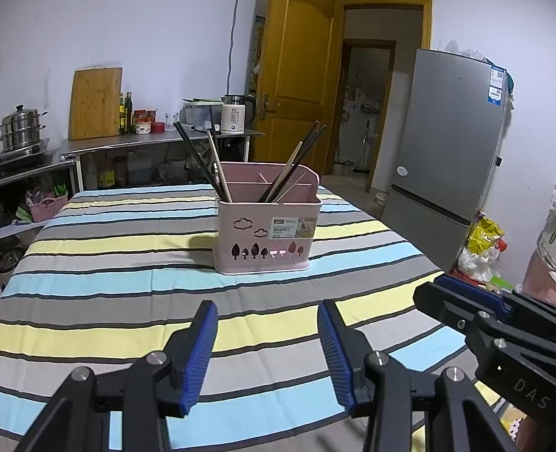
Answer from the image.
the spot at pixel (74, 170) distance from the spot at pixel (78, 346) (mm)	1105
the spot at pixel (126, 96) distance from the spot at pixel (302, 71) (mm)	1226
the spot at pixel (387, 449) distance from the spot at pixel (452, 254) (mm)	1383
the spot at pixel (126, 96) distance from lens (mm)	1308
farther from camera (the spot at pixel (78, 346) vs the spot at pixel (302, 71))	spot at pixel (302, 71)
